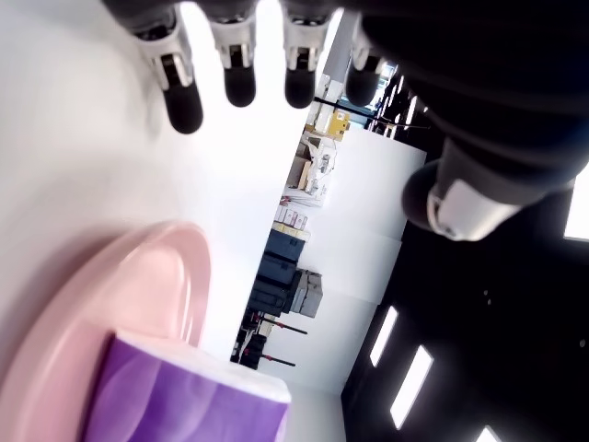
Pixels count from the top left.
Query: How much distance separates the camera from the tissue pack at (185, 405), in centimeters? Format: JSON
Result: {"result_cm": 10.0}
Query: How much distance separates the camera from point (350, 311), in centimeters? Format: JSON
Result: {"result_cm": 464.3}
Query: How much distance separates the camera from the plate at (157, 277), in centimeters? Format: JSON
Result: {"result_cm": 14.6}
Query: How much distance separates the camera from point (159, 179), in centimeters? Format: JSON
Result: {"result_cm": 14.2}
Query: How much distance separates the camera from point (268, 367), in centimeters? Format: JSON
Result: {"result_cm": 498.1}
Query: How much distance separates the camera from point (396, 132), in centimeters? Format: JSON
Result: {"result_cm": 440.5}
